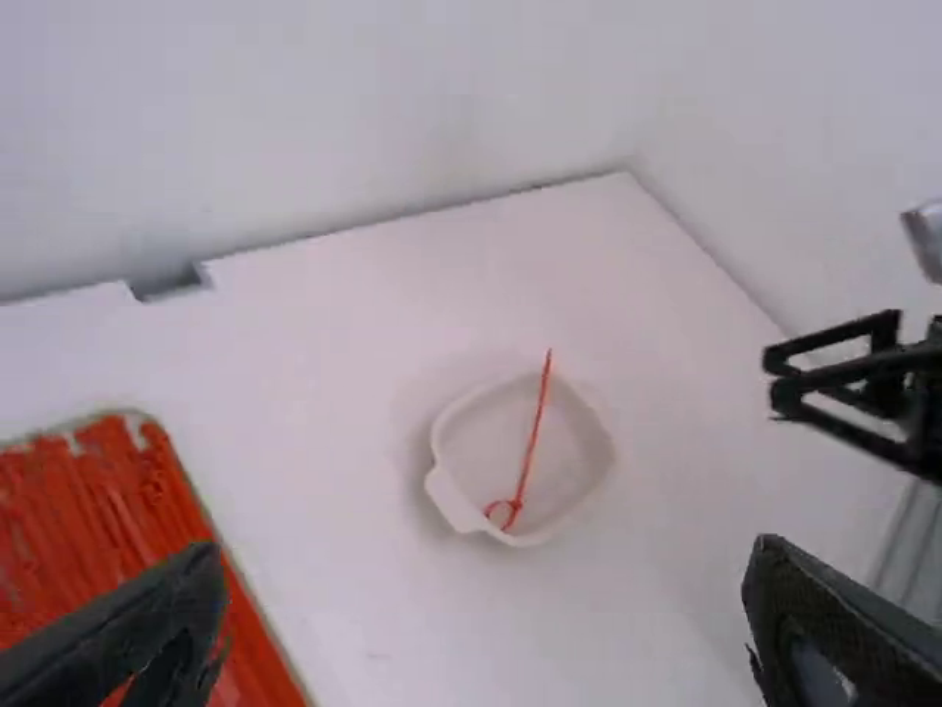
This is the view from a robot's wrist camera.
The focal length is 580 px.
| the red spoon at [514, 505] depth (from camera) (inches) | 20.8 |
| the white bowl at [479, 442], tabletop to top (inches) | 1.6 |
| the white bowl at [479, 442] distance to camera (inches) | 21.8 |
